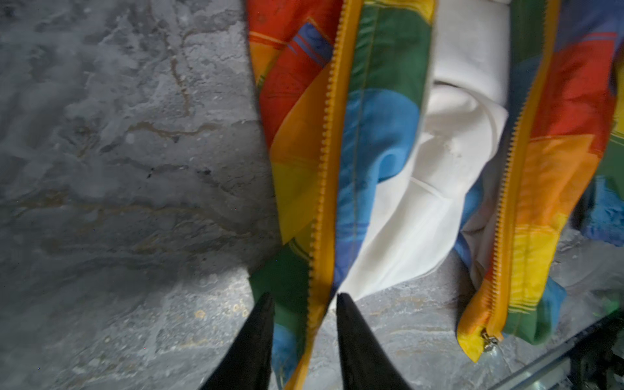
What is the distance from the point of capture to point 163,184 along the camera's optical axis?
122 millimetres

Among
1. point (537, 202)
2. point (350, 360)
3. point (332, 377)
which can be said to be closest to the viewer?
point (350, 360)

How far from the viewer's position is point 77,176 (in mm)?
110

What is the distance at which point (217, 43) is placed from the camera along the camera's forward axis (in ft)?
0.416

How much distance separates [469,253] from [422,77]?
6.35 inches

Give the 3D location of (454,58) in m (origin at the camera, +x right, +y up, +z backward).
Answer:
(0.097, 0.077, -0.142)

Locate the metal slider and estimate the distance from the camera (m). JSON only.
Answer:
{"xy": [489, 340], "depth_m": 0.204}

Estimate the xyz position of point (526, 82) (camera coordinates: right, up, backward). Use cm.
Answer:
(15.4, 6.6, -15.1)

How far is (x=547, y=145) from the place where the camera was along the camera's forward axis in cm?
13.8

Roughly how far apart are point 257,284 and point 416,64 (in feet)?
0.444

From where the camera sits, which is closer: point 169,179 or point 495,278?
point 169,179

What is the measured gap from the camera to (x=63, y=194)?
0.358ft

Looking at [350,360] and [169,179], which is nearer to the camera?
[350,360]

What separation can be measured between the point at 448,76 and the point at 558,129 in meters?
0.075

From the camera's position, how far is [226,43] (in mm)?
128

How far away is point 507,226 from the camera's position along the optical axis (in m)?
0.156

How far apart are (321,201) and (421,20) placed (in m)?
0.093

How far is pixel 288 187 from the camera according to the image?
0.120m
